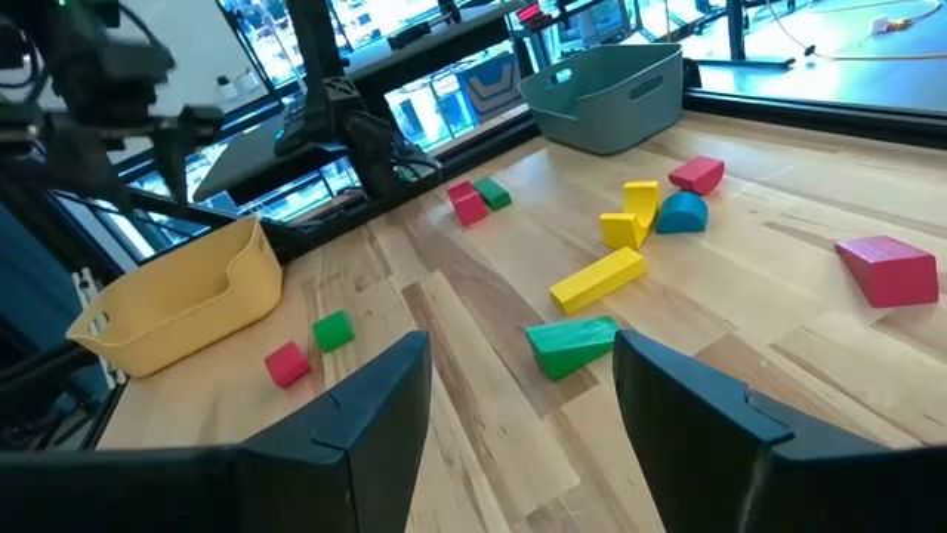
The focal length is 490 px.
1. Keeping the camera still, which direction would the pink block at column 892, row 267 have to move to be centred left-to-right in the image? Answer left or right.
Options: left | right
left
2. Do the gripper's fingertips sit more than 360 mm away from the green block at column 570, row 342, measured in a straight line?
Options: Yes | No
No
